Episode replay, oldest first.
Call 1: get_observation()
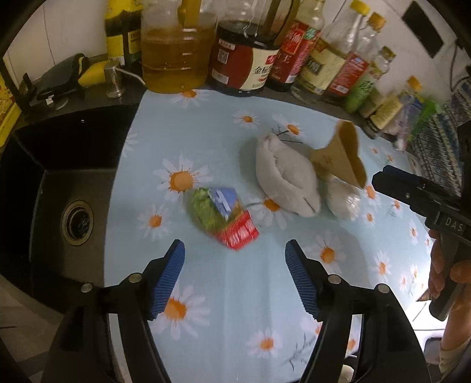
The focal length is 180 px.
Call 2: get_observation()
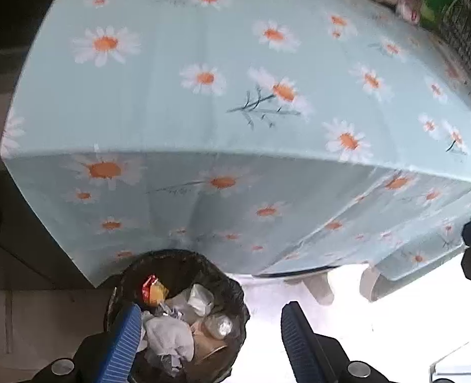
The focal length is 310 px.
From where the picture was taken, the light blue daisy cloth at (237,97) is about 10 inches away.
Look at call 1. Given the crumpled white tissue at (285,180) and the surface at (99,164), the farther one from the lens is the surface at (99,164).
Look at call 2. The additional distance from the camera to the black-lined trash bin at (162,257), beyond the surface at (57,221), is 8 inches.
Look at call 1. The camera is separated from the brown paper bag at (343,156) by 7 inches.
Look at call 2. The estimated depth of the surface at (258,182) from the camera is 11 inches.
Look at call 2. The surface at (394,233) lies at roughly 21 inches from the camera.
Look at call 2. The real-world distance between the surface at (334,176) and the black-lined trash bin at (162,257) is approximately 13 inches.
